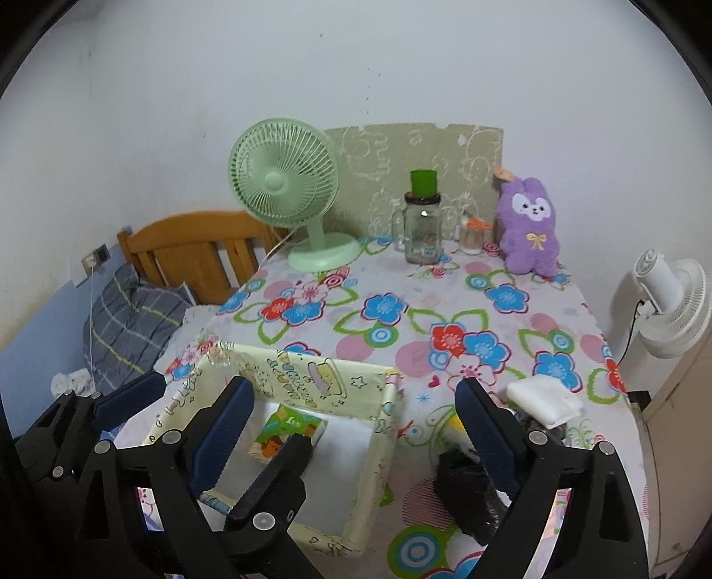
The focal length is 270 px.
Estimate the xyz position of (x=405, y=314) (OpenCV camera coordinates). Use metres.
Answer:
(0.082, 0.014, 0.431)

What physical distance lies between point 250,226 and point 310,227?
0.831ft

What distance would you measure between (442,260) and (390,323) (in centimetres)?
22.6

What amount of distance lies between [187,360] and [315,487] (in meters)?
0.313

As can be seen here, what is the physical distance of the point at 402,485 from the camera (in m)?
0.221

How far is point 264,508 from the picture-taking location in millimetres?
70

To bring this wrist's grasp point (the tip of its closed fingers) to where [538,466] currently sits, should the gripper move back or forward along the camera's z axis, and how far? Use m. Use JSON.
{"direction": "back", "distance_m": 0.075}

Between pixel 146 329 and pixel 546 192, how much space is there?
1248mm

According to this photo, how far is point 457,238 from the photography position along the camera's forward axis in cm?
63.1

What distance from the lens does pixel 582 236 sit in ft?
1.665

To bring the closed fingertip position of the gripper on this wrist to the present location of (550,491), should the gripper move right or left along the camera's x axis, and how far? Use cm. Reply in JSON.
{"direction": "right", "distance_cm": 5.0}

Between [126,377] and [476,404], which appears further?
[126,377]

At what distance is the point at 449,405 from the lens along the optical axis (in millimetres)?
288

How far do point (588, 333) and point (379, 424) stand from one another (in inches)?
15.61

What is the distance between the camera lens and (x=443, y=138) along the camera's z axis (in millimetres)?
504

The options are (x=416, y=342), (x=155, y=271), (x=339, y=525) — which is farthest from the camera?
(x=155, y=271)

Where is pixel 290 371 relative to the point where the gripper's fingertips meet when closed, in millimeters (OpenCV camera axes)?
(-62, 27, 127)

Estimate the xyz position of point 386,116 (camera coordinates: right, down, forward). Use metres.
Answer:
(0.073, -0.422, 0.507)

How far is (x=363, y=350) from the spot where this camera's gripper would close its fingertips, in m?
0.251

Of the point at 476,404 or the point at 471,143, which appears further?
the point at 471,143

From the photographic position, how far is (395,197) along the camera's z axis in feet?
2.042

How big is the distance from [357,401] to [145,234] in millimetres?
1153

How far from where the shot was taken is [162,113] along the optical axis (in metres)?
0.579

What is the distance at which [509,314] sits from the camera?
0.396 metres

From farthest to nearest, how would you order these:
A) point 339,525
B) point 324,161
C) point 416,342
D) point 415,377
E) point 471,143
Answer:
point 471,143 → point 324,161 → point 416,342 → point 415,377 → point 339,525

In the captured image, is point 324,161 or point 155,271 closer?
point 324,161

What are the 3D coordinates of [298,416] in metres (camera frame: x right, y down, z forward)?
(-0.057, 0.115, 0.263)
